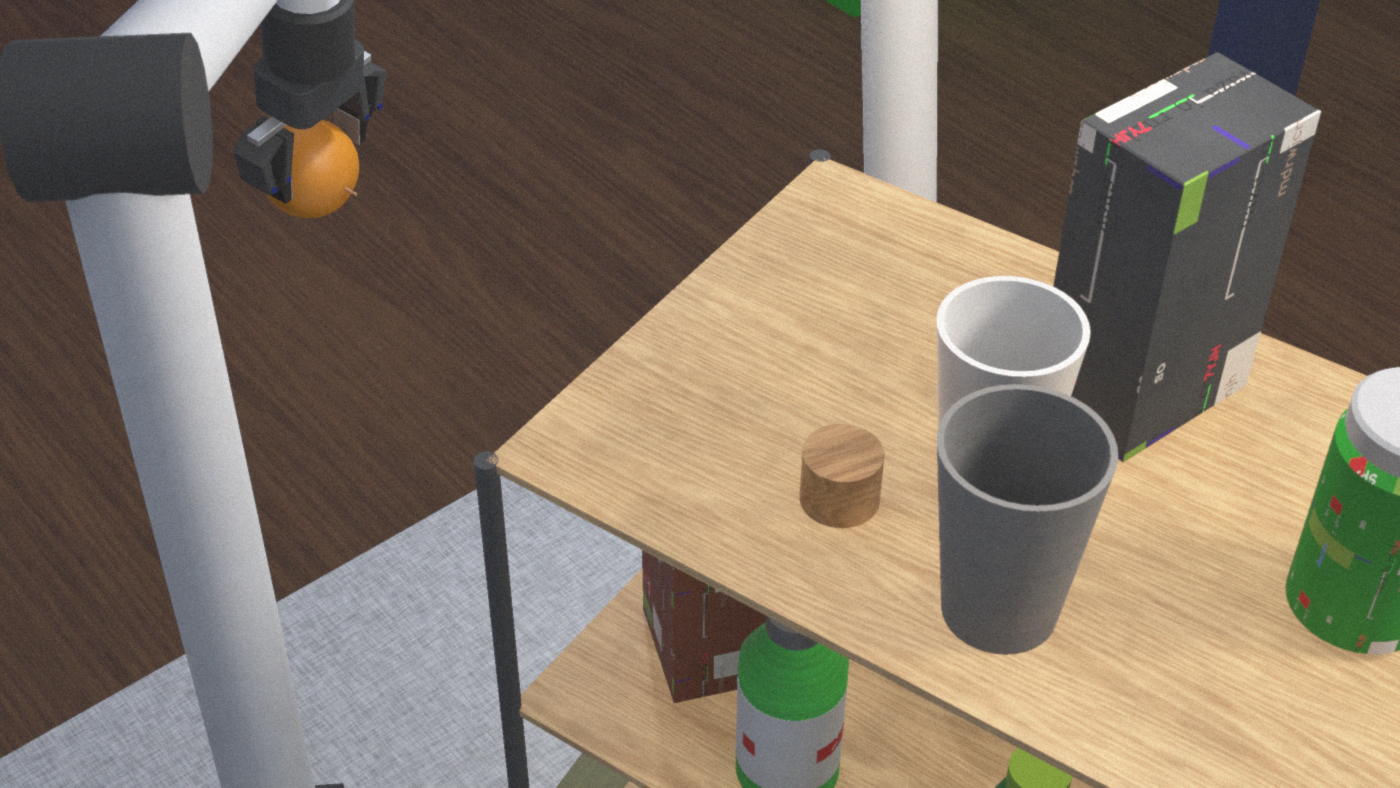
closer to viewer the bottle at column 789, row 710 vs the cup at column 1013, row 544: The cup
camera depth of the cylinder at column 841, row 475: 34.8 inches
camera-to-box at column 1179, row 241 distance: 33.3 inches
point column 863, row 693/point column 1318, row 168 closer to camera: Point column 863, row 693
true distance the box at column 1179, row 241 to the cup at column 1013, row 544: 6.4 inches
